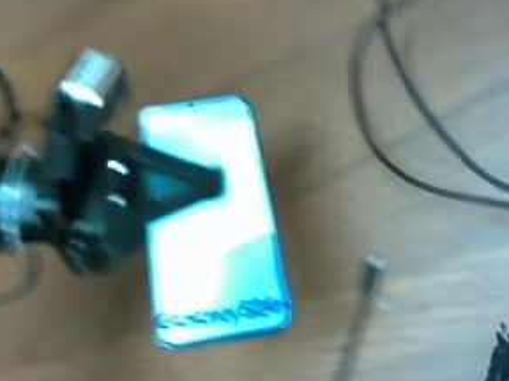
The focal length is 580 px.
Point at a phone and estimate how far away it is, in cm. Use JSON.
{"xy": [218, 268], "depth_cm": 33.1}
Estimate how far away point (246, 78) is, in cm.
54.2
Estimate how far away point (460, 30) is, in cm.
45.0
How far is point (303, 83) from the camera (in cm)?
51.0
